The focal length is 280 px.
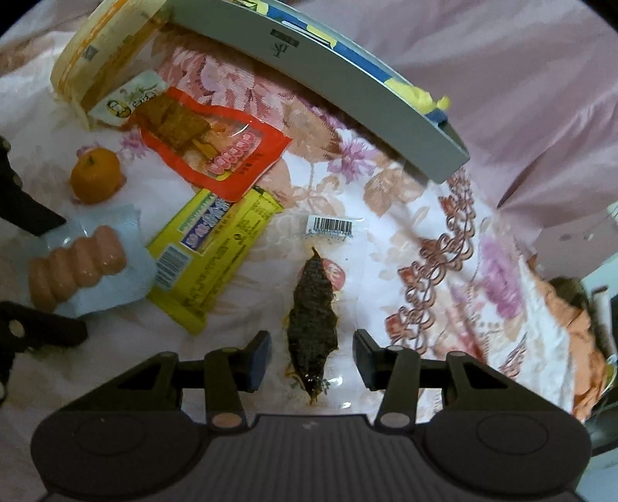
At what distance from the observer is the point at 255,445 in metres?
0.045

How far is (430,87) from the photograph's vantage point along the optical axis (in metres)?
0.390

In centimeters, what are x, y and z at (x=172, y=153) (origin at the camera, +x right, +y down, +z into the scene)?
(-10.1, -8.3, 17.8)

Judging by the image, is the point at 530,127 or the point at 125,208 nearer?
the point at 125,208

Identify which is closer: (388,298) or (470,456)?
(470,456)

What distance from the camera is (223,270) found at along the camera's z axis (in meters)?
0.158

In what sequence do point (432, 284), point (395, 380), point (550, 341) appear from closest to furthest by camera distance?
point (395, 380)
point (432, 284)
point (550, 341)

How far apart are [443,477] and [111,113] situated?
0.269m

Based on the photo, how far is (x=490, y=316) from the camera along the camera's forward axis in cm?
23.9

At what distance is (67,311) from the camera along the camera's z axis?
98 millimetres

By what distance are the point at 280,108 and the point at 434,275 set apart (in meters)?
0.203

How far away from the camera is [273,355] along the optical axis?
0.160 m

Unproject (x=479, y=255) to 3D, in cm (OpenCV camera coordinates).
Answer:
(15.3, -1.2, 22.9)

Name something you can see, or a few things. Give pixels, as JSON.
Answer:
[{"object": "clear packet", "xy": [314, 320]}]

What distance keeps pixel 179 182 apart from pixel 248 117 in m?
0.078

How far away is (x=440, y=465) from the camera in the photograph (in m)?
0.038

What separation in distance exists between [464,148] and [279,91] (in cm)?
16.2

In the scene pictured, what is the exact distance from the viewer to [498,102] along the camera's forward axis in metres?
0.367
